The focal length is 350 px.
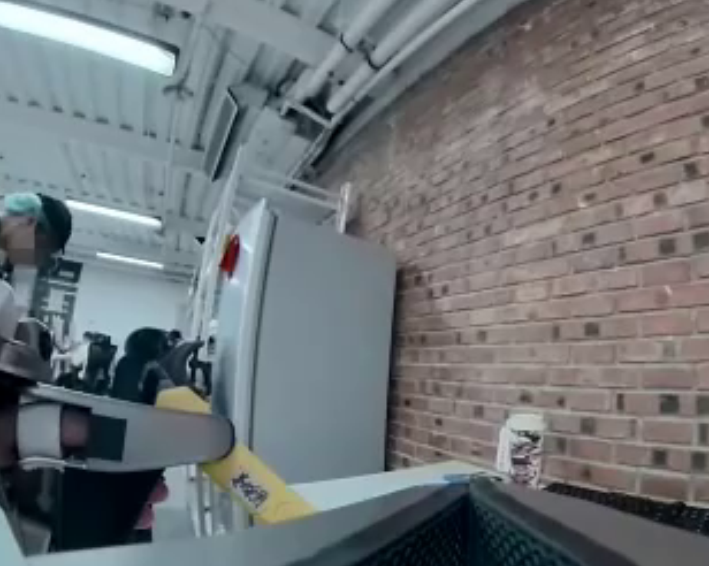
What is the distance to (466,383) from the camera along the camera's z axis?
987 mm

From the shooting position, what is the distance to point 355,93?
181.3 centimetres

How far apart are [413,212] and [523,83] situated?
652 millimetres

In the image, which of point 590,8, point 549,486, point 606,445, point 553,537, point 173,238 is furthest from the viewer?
point 173,238

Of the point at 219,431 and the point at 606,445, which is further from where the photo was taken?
the point at 606,445

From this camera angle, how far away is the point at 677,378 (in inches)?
18.28

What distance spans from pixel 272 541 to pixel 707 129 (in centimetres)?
95.4

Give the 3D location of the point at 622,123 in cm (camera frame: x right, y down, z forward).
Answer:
(64.4, -43.5, 67.2)

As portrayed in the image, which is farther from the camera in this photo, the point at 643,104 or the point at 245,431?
the point at 245,431

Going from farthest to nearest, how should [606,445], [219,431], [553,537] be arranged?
[606,445]
[219,431]
[553,537]

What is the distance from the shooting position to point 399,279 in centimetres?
141.5

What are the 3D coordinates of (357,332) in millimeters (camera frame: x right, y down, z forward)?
(9, 169, 1213)

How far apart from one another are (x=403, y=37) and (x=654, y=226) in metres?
1.361

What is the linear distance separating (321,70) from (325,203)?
68.5 centimetres

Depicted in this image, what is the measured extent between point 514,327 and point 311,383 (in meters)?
0.642

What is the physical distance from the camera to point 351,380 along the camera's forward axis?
116.8 cm

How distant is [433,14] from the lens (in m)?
1.269

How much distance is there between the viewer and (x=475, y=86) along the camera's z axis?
125.0 centimetres

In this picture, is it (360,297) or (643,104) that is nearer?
(643,104)

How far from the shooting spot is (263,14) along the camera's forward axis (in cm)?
175.3

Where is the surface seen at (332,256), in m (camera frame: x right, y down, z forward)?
(-0.075, -0.089, 1.212)

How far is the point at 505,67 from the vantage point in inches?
43.98

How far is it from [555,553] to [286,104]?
7.962 feet
